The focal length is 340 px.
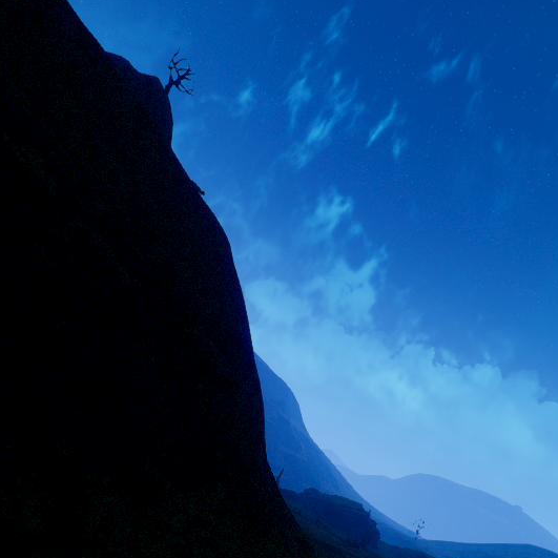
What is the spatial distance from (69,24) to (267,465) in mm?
16352

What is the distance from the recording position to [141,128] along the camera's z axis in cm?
1372

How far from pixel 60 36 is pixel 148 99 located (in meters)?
13.6

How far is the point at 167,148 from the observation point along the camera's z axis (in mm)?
15768

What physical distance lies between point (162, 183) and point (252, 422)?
10985 mm

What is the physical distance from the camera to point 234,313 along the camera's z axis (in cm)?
1633

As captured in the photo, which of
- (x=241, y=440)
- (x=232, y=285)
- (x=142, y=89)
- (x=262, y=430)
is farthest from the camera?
(x=142, y=89)

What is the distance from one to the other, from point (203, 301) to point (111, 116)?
24.7 ft

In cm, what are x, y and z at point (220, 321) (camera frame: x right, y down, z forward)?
(-267, 197, 1514)

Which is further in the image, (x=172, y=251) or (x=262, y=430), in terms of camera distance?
(x=172, y=251)

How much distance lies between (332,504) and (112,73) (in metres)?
64.5

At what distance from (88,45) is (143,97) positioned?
1131cm

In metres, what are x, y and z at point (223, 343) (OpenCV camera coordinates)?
(-2.37, 2.78, 14.14)

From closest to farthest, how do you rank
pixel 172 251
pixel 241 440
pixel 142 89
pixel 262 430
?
pixel 241 440
pixel 262 430
pixel 172 251
pixel 142 89

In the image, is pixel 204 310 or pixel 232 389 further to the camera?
pixel 204 310

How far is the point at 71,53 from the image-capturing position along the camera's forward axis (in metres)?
10.3

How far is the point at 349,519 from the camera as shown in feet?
177

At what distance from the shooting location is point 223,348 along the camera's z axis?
13.7 m

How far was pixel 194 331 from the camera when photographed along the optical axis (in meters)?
12.3

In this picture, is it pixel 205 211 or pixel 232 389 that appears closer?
pixel 232 389

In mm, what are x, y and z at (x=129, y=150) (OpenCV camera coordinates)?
(-5579, -4714, 12916)

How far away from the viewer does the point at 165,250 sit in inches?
566

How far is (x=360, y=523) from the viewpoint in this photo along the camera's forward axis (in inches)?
2157
